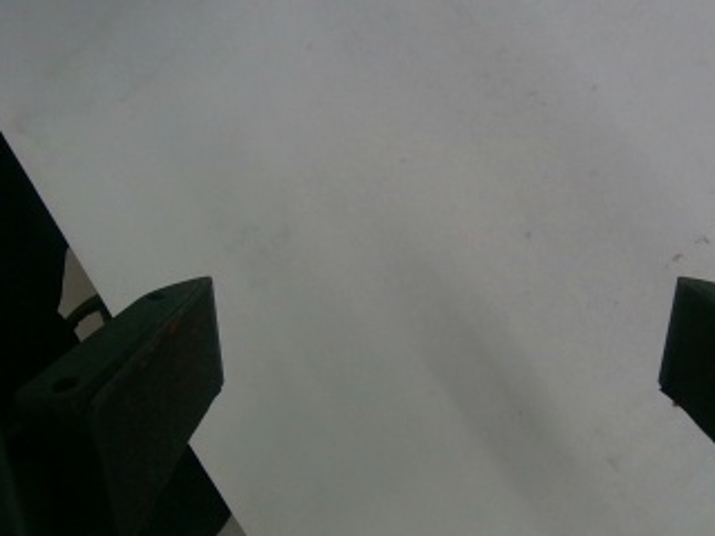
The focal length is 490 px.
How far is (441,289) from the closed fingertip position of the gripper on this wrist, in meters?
0.082

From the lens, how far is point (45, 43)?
0.237 m

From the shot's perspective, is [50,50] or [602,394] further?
[50,50]

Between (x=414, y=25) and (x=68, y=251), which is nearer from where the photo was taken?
(x=414, y=25)

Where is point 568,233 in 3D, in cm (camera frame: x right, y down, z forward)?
(8.3, -1.4, 18.4)

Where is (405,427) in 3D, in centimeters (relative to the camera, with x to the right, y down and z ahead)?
(1.9, 6.3, 19.1)

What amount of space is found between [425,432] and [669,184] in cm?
13.5

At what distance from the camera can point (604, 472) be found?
6.88 inches

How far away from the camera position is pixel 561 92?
7.44 inches

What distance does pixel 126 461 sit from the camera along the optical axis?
0.067 m

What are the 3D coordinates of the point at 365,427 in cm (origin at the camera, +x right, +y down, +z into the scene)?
(0.3, 6.4, 19.4)

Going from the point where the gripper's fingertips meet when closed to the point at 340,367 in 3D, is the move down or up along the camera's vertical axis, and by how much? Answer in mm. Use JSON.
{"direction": "down", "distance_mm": 34}

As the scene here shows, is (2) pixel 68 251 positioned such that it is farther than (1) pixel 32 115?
Yes

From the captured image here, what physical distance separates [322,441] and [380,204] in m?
0.099

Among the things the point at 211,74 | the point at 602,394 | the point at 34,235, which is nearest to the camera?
the point at 602,394

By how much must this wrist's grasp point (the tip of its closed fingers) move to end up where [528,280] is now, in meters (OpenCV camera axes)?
(0.050, -0.002, 0.075)

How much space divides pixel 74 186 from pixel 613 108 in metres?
0.234

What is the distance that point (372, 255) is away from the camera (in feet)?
0.652

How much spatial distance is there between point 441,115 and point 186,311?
14.7 centimetres

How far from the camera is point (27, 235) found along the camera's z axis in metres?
0.255

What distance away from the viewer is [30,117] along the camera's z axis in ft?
0.773

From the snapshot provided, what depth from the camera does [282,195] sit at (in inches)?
8.19

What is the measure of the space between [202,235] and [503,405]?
143mm

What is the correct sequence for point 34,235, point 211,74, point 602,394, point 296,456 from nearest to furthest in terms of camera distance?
point 602,394 < point 296,456 < point 211,74 < point 34,235

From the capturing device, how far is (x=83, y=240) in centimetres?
22.5

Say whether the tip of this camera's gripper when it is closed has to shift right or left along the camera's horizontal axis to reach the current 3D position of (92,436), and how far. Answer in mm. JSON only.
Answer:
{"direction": "left", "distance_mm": 50}

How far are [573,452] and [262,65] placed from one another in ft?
0.668
